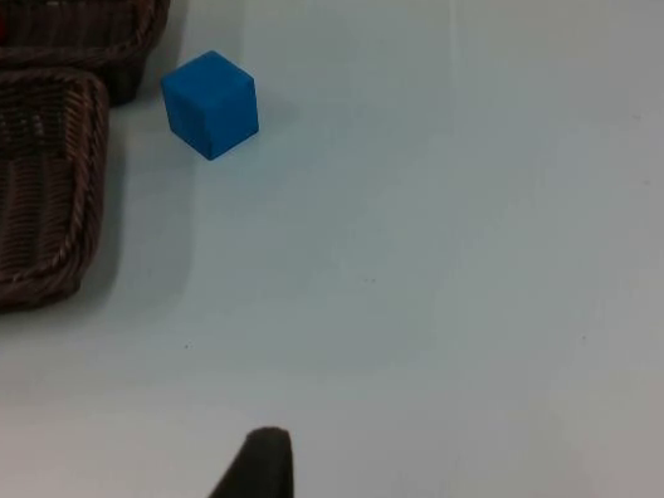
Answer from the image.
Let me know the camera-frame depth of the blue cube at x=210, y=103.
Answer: The blue cube at x=210, y=103 appears at a camera distance of 53.8 cm.
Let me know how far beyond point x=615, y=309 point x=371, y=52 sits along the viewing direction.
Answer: The camera's distance to point x=371, y=52 is greater than its distance to point x=615, y=309 by 18.4 cm.
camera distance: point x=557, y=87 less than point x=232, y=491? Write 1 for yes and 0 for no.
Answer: 0
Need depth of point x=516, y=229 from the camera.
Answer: Judging by eye, point x=516, y=229 is 52.4 cm from the camera.
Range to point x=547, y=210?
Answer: The distance from the camera to point x=547, y=210 is 53.6 cm.
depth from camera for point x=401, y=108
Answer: Seen from the camera, point x=401, y=108 lies at a depth of 61.0 cm.
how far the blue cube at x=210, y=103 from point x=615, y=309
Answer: The Euclidean distance from the blue cube at x=210, y=103 to point x=615, y=309 measures 30.1 cm.
